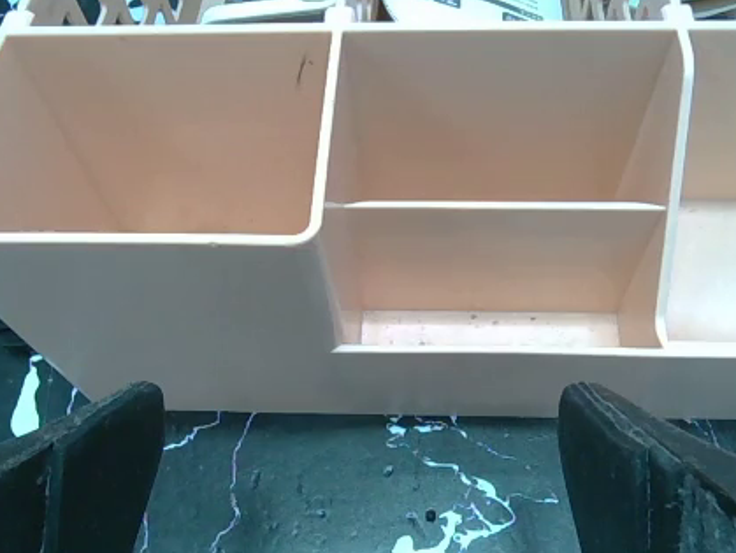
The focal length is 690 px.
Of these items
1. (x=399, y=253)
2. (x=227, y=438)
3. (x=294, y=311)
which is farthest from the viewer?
(x=227, y=438)

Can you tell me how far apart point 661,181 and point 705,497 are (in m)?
0.104

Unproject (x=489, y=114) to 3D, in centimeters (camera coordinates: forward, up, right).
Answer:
(18.0, 4.2, 3.1)

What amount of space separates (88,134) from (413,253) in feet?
0.314

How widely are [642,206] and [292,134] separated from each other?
9.3 centimetres

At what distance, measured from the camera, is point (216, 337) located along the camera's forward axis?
6.65 inches

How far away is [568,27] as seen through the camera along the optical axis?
159 millimetres

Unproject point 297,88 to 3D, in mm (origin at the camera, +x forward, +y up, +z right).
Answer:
(179, 47, -18)

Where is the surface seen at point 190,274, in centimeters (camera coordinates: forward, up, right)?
(14.6, 0.0, -3.7)

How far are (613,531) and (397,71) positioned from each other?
0.379 feet

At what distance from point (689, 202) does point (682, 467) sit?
0.136 meters

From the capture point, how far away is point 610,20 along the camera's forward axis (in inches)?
8.95

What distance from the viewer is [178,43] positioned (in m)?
0.171

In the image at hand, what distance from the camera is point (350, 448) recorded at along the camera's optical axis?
201 mm

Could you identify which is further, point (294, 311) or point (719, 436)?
point (719, 436)

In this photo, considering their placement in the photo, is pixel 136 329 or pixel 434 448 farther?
pixel 434 448

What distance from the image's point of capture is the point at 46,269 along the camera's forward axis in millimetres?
147

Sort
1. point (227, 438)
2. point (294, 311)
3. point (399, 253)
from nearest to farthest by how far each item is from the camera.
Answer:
point (294, 311) < point (399, 253) < point (227, 438)

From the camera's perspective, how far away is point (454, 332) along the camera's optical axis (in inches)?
8.12

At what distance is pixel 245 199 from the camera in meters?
0.216

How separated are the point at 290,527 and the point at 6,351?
0.113 meters

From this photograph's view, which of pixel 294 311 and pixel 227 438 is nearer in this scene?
pixel 294 311

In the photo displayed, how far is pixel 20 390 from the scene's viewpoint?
219 mm
